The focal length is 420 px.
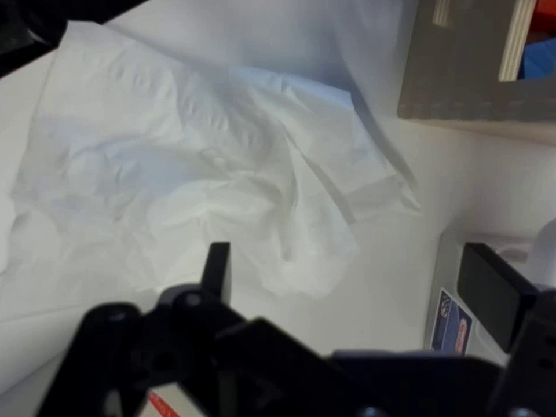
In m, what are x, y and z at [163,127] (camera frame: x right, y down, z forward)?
(-0.064, -0.045, 0.233)

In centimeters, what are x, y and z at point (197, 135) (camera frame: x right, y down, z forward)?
(-4.5, -4.0, 23.5)

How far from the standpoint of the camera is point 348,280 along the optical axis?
0.29 meters

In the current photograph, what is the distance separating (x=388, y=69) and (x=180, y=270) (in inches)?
7.14

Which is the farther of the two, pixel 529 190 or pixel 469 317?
pixel 529 190

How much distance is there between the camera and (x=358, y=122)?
235 mm

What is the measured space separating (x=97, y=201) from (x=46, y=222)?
0.03m

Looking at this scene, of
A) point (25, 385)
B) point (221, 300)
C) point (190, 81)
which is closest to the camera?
point (221, 300)

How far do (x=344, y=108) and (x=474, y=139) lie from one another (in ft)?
0.39

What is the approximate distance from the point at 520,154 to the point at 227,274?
25.7 centimetres

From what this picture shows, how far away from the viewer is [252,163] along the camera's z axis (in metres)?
0.23

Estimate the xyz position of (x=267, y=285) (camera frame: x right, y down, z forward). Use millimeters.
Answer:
(-6, 44, 242)

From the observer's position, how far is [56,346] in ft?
0.84

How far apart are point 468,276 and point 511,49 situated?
0.351ft

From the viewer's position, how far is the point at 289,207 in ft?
0.77

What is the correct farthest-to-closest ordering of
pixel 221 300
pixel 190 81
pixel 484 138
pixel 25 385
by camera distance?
pixel 484 138, pixel 25 385, pixel 190 81, pixel 221 300

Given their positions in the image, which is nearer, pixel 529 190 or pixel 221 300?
pixel 221 300

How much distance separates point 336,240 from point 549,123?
4.54 inches

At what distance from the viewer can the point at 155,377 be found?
4.40 inches

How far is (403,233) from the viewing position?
0.30 metres

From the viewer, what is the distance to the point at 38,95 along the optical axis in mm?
225

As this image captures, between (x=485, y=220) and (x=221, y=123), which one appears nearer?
(x=221, y=123)

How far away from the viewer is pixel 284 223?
23.7cm
